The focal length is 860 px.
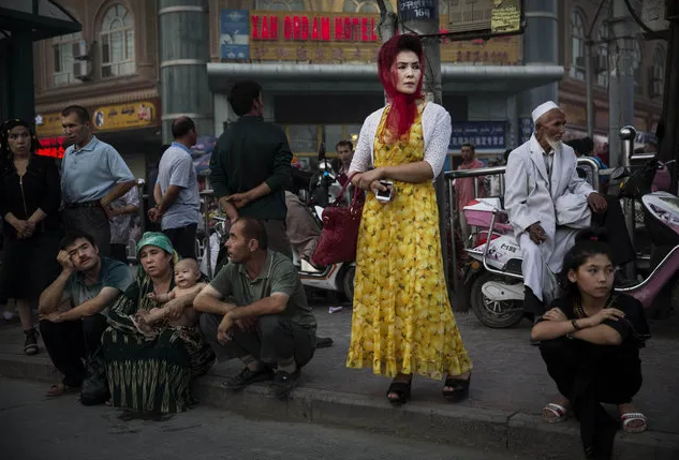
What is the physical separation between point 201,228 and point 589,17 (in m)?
22.2

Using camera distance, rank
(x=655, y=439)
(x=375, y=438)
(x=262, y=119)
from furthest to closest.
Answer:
(x=262, y=119) → (x=375, y=438) → (x=655, y=439)

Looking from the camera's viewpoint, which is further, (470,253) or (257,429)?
(470,253)

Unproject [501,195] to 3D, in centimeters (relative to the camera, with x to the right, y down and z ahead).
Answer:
(150, -32, 802)

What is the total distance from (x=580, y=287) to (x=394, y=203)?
1119mm

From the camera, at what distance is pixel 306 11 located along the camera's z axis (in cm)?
2606

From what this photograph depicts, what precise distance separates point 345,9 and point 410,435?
23953 mm

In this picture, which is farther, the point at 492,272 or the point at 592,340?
the point at 492,272

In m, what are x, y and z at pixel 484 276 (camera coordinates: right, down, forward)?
(1.22, 0.39, 7.31)

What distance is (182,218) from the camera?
7.31m

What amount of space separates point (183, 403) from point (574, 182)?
119 inches

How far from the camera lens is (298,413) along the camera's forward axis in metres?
5.03

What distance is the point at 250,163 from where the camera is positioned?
587 centimetres

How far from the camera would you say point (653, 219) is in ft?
20.9

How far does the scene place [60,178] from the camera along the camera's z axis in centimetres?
720

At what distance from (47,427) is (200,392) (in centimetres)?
98

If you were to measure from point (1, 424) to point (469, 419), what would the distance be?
2.78 metres

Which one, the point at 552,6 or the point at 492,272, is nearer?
the point at 492,272

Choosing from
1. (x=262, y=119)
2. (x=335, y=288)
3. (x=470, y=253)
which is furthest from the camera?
(x=335, y=288)

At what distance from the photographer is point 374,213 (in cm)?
472

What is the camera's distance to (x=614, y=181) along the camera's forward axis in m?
6.82

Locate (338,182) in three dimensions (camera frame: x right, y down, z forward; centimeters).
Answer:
(-1, -59, 1088)

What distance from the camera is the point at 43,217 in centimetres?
701
